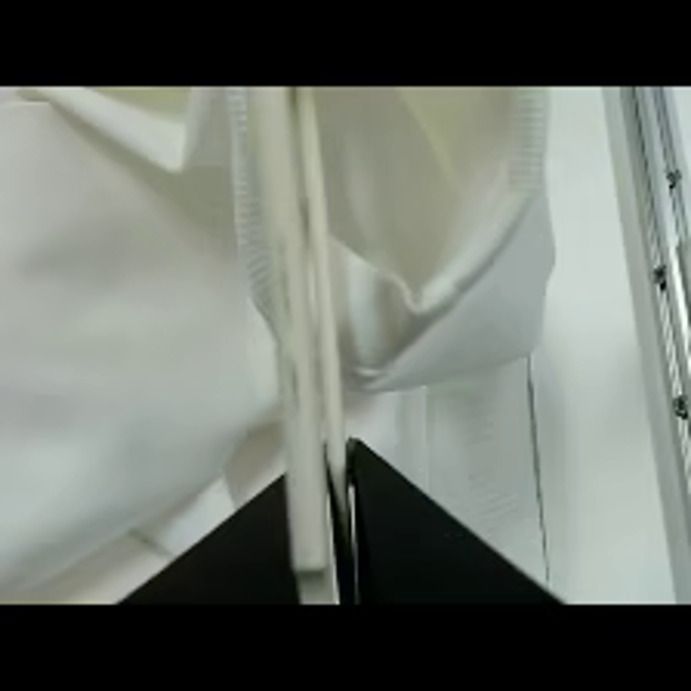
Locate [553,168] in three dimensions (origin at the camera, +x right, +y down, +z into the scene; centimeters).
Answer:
(12.6, -10.3, 40.4)

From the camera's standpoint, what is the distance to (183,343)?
1.020ft

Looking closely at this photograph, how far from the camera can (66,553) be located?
0.914 ft

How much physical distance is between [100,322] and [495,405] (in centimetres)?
18.0

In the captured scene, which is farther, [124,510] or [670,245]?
[670,245]

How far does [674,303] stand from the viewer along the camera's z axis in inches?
14.72

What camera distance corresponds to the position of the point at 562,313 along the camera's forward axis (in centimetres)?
37.2

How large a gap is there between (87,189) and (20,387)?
0.286 feet

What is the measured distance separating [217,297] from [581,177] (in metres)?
0.22

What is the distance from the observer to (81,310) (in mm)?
304

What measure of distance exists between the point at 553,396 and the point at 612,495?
5.2 centimetres

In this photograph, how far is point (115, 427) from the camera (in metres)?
0.29

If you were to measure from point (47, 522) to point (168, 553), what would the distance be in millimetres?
47

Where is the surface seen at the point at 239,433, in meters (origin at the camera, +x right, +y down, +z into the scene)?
(-0.034, 0.032, 0.305)

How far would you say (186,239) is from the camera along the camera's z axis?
12.69 inches

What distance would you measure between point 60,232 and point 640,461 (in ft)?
0.93

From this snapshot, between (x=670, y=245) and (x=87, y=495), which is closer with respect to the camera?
(x=87, y=495)

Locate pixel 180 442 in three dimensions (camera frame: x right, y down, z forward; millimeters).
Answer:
(-57, 35, 297)

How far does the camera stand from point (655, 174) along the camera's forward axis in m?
0.41

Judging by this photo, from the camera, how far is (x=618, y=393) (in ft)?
1.19
